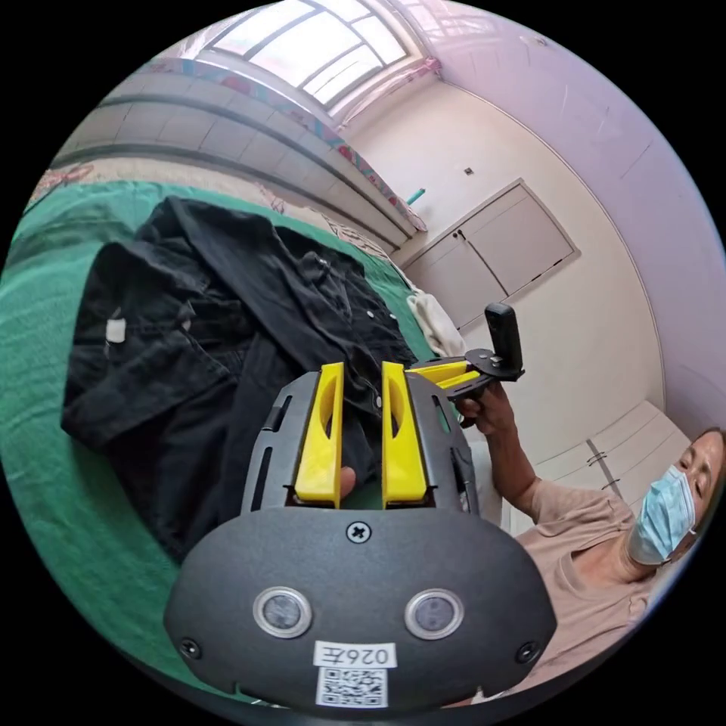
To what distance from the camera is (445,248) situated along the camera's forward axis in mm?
2060

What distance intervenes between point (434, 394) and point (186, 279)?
0.28m

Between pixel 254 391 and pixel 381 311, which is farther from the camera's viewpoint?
pixel 381 311

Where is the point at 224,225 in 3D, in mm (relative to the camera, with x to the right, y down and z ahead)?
(-241, -247, 263)

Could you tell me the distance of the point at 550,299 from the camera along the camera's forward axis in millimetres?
1658

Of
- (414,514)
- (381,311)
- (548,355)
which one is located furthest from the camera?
(548,355)

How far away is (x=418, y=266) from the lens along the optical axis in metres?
2.27

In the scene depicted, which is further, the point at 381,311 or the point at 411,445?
the point at 381,311

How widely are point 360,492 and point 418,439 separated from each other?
8.45 inches

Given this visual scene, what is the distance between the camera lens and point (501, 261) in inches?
71.42

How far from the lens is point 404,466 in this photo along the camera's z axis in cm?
7.0

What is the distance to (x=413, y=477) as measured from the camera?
0.219 ft

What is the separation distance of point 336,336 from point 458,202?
2.58 m

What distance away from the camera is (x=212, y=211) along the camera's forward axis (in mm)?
232

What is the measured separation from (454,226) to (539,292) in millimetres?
1164

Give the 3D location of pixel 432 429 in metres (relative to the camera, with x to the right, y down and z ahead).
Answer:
(0.028, 0.024, 0.083)

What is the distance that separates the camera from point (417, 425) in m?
0.09

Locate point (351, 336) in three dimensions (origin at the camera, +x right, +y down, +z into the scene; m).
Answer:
(-0.023, -0.055, 0.346)

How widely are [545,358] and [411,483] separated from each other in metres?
2.64

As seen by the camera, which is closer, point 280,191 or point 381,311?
point 381,311

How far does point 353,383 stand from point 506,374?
214 millimetres

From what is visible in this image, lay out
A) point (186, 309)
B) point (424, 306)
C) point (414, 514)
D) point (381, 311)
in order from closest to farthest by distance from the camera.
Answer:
point (414, 514)
point (186, 309)
point (381, 311)
point (424, 306)

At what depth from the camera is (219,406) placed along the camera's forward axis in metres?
0.17
